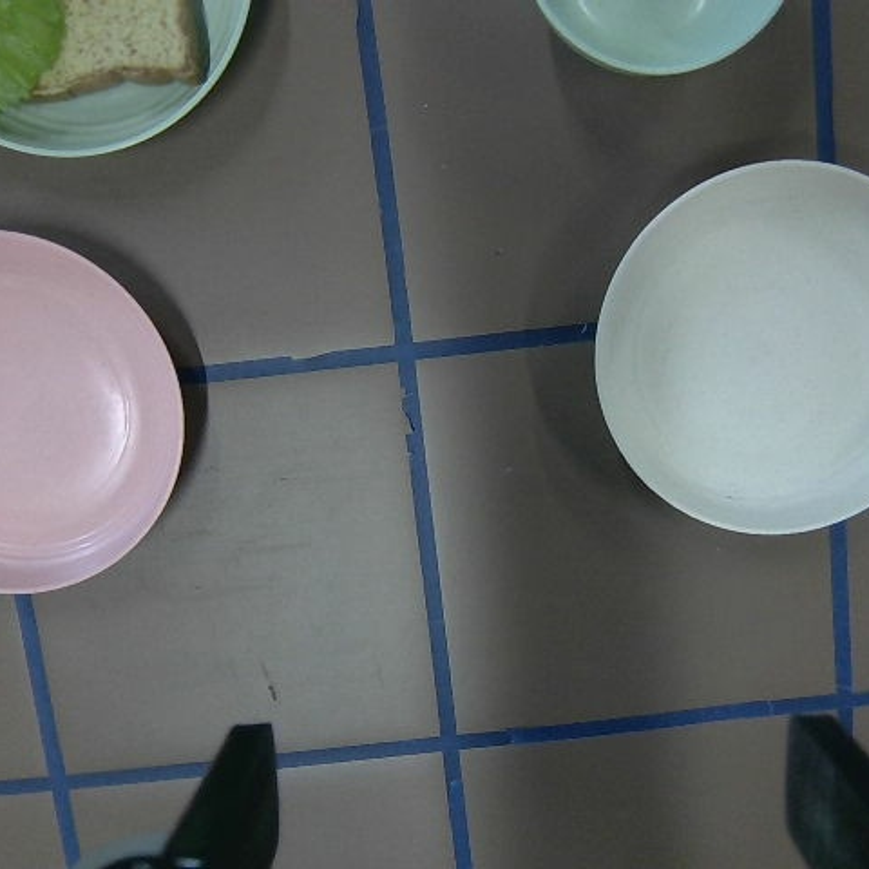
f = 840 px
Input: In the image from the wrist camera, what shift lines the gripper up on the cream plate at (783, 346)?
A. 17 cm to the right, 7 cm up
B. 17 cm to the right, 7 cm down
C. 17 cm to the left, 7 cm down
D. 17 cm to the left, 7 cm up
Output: A.
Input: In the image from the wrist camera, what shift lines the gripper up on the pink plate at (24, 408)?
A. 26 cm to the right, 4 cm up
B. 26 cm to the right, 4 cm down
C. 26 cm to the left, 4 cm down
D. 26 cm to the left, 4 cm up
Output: D.
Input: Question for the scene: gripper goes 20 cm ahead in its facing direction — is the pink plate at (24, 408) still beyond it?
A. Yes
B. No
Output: A.
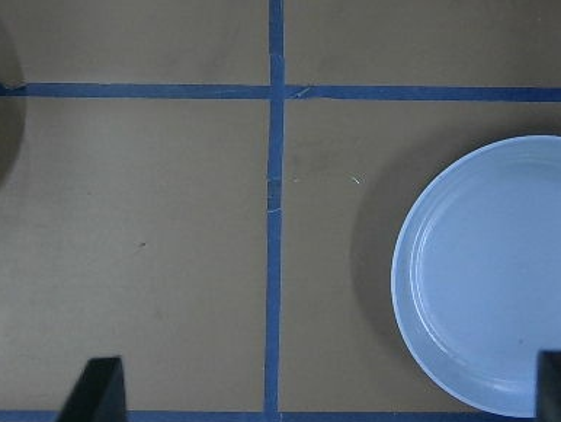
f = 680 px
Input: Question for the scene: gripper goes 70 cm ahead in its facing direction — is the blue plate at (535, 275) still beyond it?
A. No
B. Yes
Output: A.
